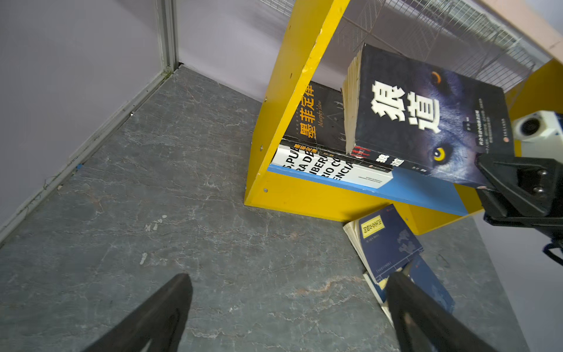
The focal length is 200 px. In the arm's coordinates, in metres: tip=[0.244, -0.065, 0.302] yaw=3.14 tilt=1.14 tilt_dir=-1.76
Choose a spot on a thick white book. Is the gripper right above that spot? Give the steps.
Thick white book: at (292, 158)
Spot straight below the gripper: (215, 317)
Error right in the picture ≈ 0.062 m
Error up in the picture ≈ 0.186 m
Picture right, in the arm's axes = (cos(yaw), sin(yaw)) = (cos(3.14), sin(3.14)) = (-1.000, 0.002)
Picture up, in the arm's axes = (-sin(yaw), cos(yaw)) = (-0.002, -1.000)
Move = error right × picture right + error up × picture up = 0.062 × (-1.000, 0.002) + 0.186 × (-0.002, -1.000) = (-0.062, -0.186) m
New position = tip + move = (0.244, -0.065) + (-0.062, -0.186) = (0.182, -0.251) m
Distance to move = √((-0.062)² + (-0.186)²) = 0.196 m
Lined up (within 0.02 m)? 0.196 ≥ 0.02, so no
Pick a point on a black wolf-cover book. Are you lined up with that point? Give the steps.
Black wolf-cover book: at (432, 116)
Spot straight below the gripper: (215, 317)
Error right in the picture ≈ 0.194 m
Error up in the picture ≈ 0.182 m
Picture right, in the arm's axes = (cos(yaw), sin(yaw)) = (cos(3.14), sin(3.14)) = (-1.000, 0.002)
Picture up, in the arm's axes = (-sin(yaw), cos(yaw)) = (-0.002, -1.000)
Move = error right × picture right + error up × picture up = 0.194 × (-1.000, 0.002) + 0.182 × (-0.002, -1.000) = (-0.194, -0.182) m
New position = tip + move = (0.244, -0.065) + (-0.194, -0.182) = (0.050, -0.247) m
Distance to move = √((-0.194)² + (-0.182)²) = 0.266 m
Lined up (within 0.02 m)? 0.266 ≥ 0.02, so no
